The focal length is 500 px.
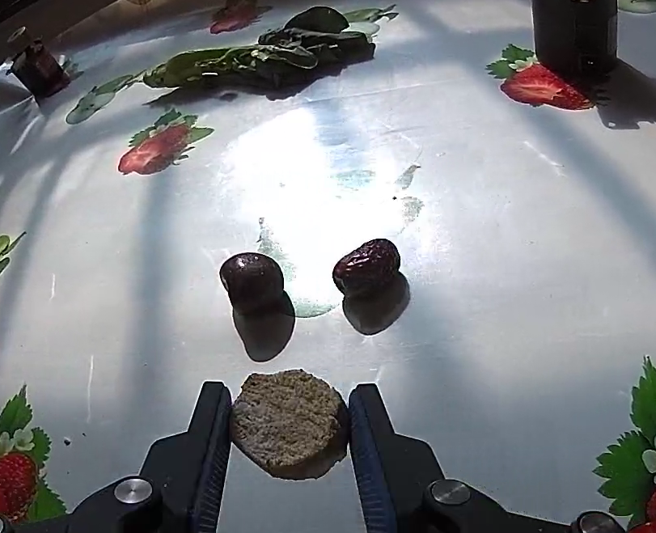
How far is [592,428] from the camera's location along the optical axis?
5.22 inches

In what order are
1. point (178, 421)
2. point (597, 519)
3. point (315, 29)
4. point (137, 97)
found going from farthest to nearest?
point (137, 97) → point (315, 29) → point (178, 421) → point (597, 519)

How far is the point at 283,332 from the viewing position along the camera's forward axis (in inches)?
7.48

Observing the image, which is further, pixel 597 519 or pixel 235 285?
pixel 235 285

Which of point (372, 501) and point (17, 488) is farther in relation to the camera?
point (17, 488)

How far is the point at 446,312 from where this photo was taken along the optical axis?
0.18m

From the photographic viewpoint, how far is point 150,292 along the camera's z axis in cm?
22.4

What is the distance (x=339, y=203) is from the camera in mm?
234

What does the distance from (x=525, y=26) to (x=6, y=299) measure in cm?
40.4

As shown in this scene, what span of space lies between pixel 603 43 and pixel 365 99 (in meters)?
0.16

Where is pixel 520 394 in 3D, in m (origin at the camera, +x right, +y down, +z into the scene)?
(0.063, 0.041, 0.148)

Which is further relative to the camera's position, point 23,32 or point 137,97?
point 23,32

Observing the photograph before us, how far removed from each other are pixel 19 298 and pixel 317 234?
0.18 meters

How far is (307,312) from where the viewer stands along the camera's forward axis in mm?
194

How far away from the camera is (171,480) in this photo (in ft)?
0.26

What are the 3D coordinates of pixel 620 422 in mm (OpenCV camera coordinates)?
(92, 48, 131)

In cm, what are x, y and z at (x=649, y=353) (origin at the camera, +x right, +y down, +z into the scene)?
(11.0, 2.9, 14.2)

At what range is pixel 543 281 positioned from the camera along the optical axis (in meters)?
0.17

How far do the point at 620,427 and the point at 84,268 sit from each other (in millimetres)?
262

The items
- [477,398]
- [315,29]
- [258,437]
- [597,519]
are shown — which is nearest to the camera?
[597,519]

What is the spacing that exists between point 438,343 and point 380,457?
0.09m

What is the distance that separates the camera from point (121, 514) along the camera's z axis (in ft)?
0.22

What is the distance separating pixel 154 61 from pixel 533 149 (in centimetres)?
41.4
